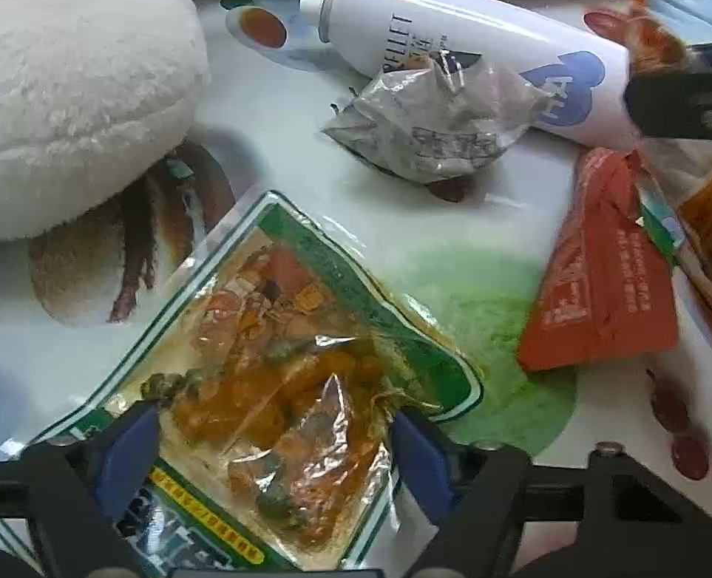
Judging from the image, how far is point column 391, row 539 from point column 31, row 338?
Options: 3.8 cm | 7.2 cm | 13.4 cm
13.4 cm
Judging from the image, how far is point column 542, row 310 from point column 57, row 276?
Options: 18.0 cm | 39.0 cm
18.0 cm
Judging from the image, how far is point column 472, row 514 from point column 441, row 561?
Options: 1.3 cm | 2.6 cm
1.3 cm
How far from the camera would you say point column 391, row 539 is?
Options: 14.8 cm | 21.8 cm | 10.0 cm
14.8 cm
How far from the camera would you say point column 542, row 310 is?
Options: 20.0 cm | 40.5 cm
20.0 cm
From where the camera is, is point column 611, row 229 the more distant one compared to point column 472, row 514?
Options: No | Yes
Yes
